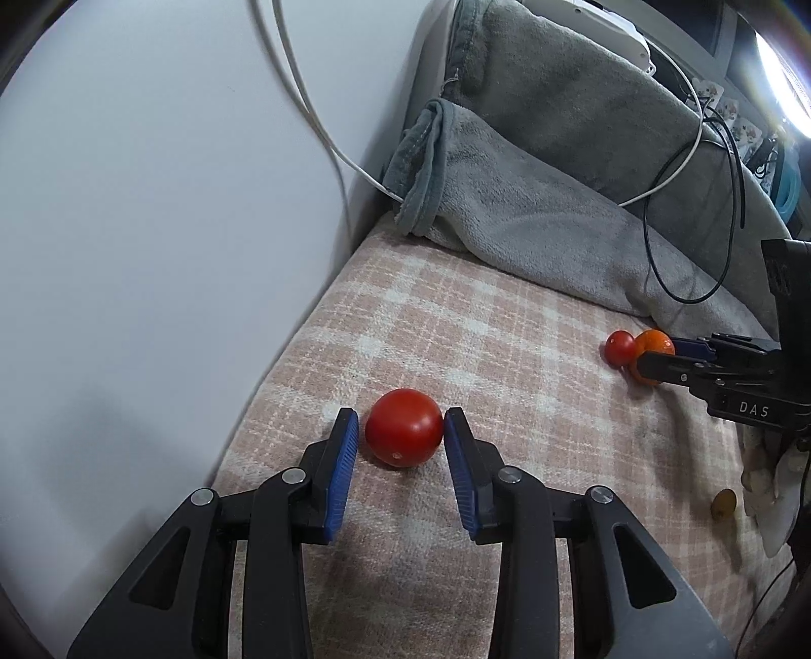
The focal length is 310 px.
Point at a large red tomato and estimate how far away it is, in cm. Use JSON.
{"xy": [404, 424], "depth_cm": 10.9}
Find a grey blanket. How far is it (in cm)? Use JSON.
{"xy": [553, 131], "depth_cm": 18.9}
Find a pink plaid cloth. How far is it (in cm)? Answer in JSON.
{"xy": [424, 317], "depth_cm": 17.5}
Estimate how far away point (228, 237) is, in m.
0.090
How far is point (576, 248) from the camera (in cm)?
20.4
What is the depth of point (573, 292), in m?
0.214
